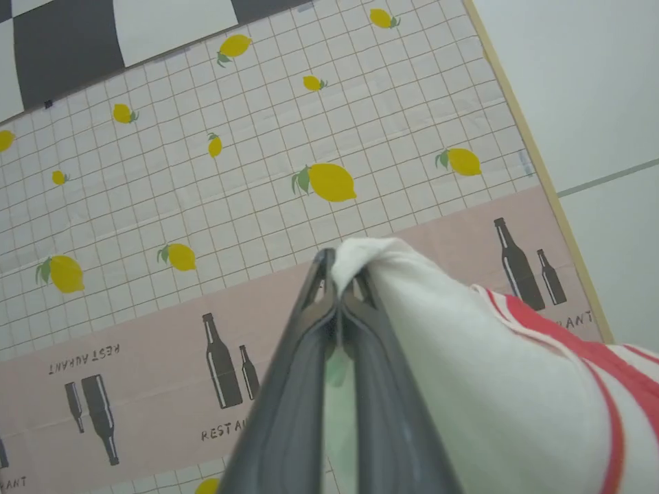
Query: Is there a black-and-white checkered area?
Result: Yes, at the top left.
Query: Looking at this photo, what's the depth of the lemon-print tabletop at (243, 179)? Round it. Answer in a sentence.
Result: Relative to the camera, the lemon-print tabletop at (243, 179) sits at a depth of 0.66m.
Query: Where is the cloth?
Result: The cloth is between the gripper's fingers, above the patterned surface.
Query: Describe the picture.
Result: A gripper holds up a white cloth with red stripes above a surface printed with lemons, bottles and the word "restaurant".
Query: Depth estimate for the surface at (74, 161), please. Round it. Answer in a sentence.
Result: The z-distance from the camera to the surface at (74, 161) is 0.65m.
